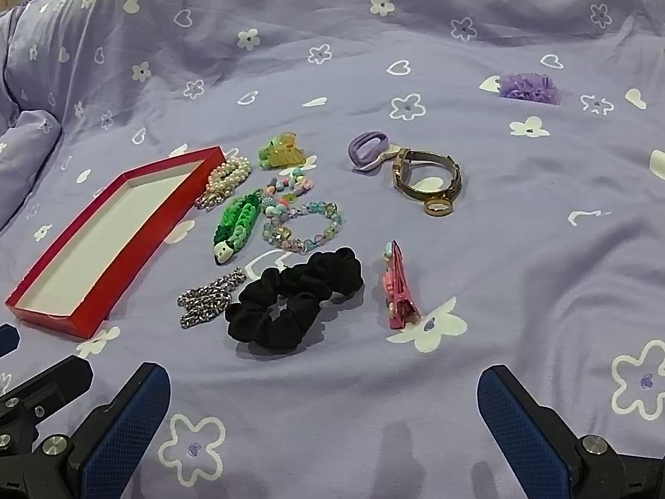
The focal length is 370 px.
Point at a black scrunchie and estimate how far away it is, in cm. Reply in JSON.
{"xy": [325, 273], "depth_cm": 21.4}
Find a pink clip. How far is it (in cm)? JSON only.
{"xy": [402, 312], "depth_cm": 20.4}
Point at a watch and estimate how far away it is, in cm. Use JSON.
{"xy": [438, 203], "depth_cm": 28.2}
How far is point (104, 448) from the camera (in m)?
0.068
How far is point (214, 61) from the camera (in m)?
0.599
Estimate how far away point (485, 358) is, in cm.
16.2
